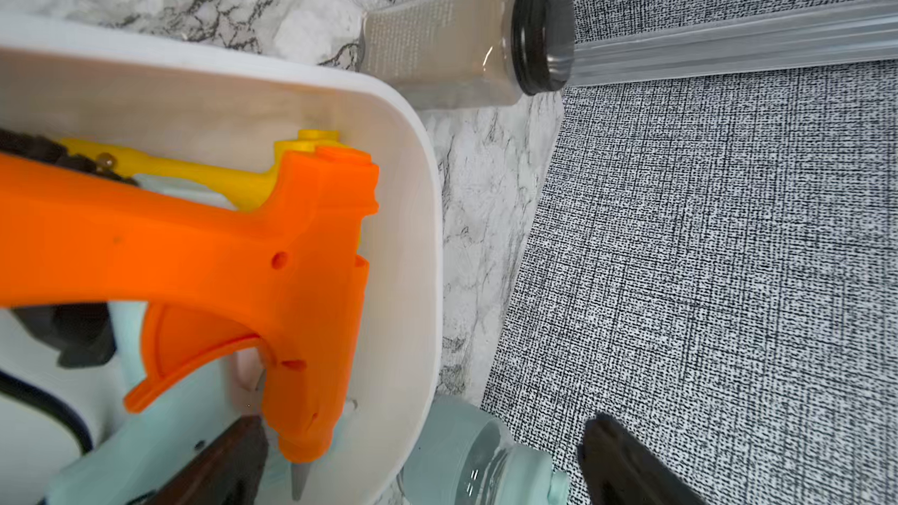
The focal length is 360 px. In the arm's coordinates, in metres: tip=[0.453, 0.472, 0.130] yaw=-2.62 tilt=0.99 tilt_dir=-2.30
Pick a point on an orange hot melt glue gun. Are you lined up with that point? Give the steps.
Orange hot melt glue gun: at (45, 235)
Spot straight below the gripper: (214, 325)
Gap right in the picture ~ -0.057 m
Gap up in the picture ~ 0.056 m
Picture right, in the arm's axes = (cos(yaw), sin(yaw)) = (cos(-2.62), sin(-2.62)) = (-0.867, -0.498)
Picture up, in the arm's axes = (-sin(yaw), cos(yaw)) = (0.498, -0.867)
Move = gap right * picture right + gap up * picture up = -0.057 * (-0.867, -0.498) + 0.056 * (0.498, -0.867) = (0.077, -0.020) m
Goal = tip + move = (0.453, 0.472) + (0.077, -0.020) = (0.530, 0.452) m
Distance to move = sqrt(0.077**2 + (-0.020)**2) = 0.080 m
Lined up (within 0.02 m)? 0.080 >= 0.02, so no
